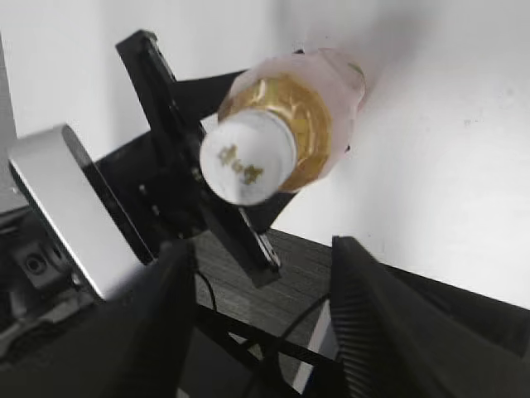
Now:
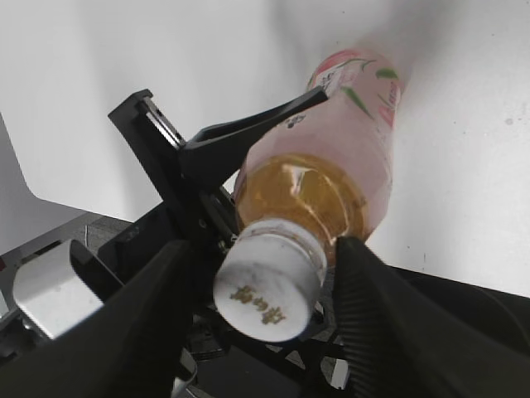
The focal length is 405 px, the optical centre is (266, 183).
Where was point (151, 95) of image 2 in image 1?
[156, 39]
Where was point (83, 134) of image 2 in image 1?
[84, 107]
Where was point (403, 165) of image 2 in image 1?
[372, 157]
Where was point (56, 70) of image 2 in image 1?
[70, 43]
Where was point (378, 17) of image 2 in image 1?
[365, 21]
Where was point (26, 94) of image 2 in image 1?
[36, 64]
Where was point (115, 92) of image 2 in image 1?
[121, 68]
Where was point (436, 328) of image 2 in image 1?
on the gripper
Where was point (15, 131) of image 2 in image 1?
[18, 99]
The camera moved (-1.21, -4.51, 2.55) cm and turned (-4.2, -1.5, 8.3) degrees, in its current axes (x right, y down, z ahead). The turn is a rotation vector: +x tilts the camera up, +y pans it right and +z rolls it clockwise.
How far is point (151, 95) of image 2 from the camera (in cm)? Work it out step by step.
In image 1: (156, 39)
Lens distortion: small
With the camera's turn undone = (156, 39) rotated by (4.2, 1.5, -8.3) degrees = (142, 23)
Parallax in y = 23 - 95 = -72 px
Pixels from centre = 23 - 183 = -160 px
Depth = (focal length × move down - pixels from centre × move ahead) / parallax = (405 × (-4.51) - (-160) × 2.55) / (-72) = (-1826.55 - (-408)) / (-72) = -1418.55 / (-72) = 19.7 cm
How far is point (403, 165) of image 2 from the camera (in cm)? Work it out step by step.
In image 1: (372, 157)
Lens distortion: small
With the camera's turn undone = (372, 157) rotated by (4.2, 1.5, -8.3) degrees = (377, 111)
Parallax in y = 111 - 165 = -54 px
Pixels from centre = 111 - 183 = -72 px
Depth = (focal length × move down - pixels from centre × move ahead) / parallax = (405 × (-4.51) - (-72) × 2.55) / (-54) = (-1826.55 - (-183.6)) / (-54) = -1642.95 / (-54) = 30.4 cm
